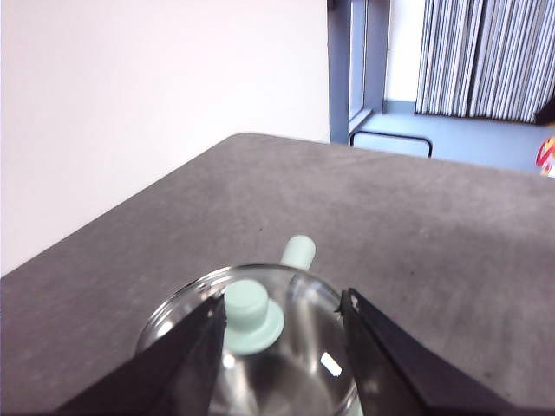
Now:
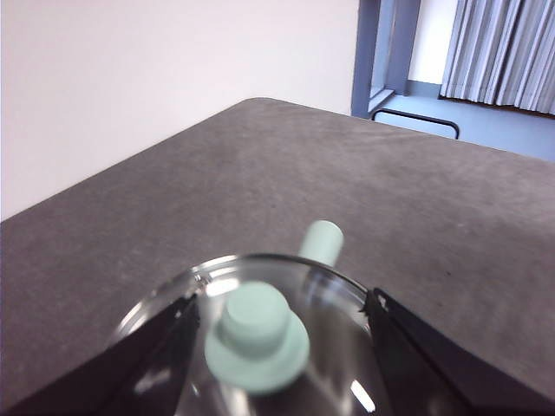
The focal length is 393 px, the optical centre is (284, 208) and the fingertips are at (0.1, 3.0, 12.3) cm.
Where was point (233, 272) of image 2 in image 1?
[229, 279]
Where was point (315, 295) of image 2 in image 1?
[294, 293]
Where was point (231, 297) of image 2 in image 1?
[226, 289]
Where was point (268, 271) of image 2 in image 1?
[255, 276]
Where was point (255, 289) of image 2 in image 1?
[243, 282]
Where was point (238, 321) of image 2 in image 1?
[231, 304]
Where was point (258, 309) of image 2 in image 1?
[245, 296]
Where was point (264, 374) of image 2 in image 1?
[250, 341]
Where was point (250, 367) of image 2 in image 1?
[241, 337]
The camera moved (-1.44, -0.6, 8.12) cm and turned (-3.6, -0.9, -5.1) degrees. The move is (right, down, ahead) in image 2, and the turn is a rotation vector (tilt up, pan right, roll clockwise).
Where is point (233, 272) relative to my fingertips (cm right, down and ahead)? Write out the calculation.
In image 1: (229, 279)
Lens distortion: small
Without the rotation = (229, 279) rotated by (3.6, 0.9, 5.1) degrees = (231, 249)
Shift in y = 249 - 272 = -23 px
Pixels from centre = 249 - 208 = 41 px
Depth = (focal length * move down - pixels from centre * move ahead) / shift = (393 * (-0.6) - 41 * 8.12) / (-23) = (-235.8 - 332.92) / (-23) = -568.72 / (-23) = 24.7 cm
Right of the camera = (x - centre x) * depth / focal length = (233 - 284) * 24.7 / 393 = -3.2 cm
Down from the camera = (y - centre y) * depth / focal length = (272 - 208) * 24.7 / 393 = 4.0 cm
Offset = (right, down, depth) - fingertips = (-3.2, 4.0, 24.7) - (0.1, 3.0, 12.3) = (-3.3, 1.0, 12.4) cm
Between the fingers? no
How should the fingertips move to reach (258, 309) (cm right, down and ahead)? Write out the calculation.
In image 1: (245, 296)
Lens distortion: small
Without the rotation = (245, 296) rotated by (3.6, 0.9, 5.1) degrees = (245, 267)
Shift in y = 267 - 309 = -42 px
Pixels from centre = 267 - 208 = 59 px
Depth = (focal length * move down - pixels from centre * move ahead) / shift = (393 * (-0.6) - 59 * 8.12) / (-42) = (-235.8 - 479.08) / (-42) = -714.88 / (-42) = 17.0 cm
Right of the camera = (x - centre x) * depth / focal length = (258 - 284) * 17.0 / 393 = -1.1 cm
Down from the camera = (y - centre y) * depth / focal length = (309 - 208) * 17.0 / 393 = 4.4 cm
Offset = (right, down, depth) - fingertips = (-1.1, 4.4, 17.0) - (0.1, 3.0, 12.3) = (-1.2, 1.4, 4.7) cm
Between the fingers? no
